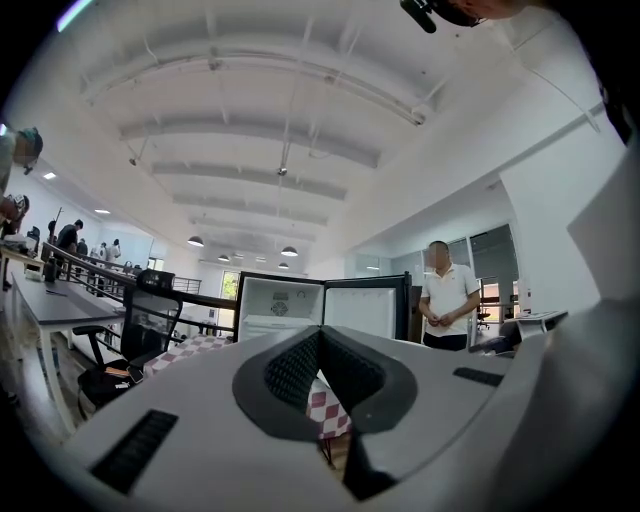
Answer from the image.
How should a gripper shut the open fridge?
Push the door gently by its outer edge until it closes, keeping clear of the hinge.
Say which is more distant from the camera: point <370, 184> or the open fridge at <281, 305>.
Point <370, 184> is farther.
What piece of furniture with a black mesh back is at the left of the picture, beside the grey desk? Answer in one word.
Chair
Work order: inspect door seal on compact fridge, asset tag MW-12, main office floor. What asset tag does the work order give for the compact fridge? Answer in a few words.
Asset tag MW-12
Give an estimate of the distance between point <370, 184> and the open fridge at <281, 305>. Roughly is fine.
My estimate is 290cm.
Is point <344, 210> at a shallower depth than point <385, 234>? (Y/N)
N
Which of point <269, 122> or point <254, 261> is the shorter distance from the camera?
Point <269, 122>, I think.
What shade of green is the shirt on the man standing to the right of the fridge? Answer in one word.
White
